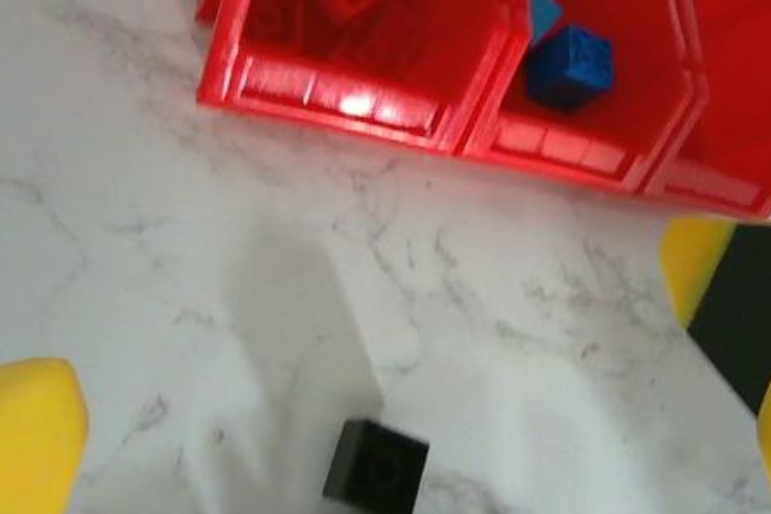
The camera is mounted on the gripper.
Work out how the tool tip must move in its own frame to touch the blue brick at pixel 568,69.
Move 3.0 in right, 2.1 in down and 11.2 in forward.

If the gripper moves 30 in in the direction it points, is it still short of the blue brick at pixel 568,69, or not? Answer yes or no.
no

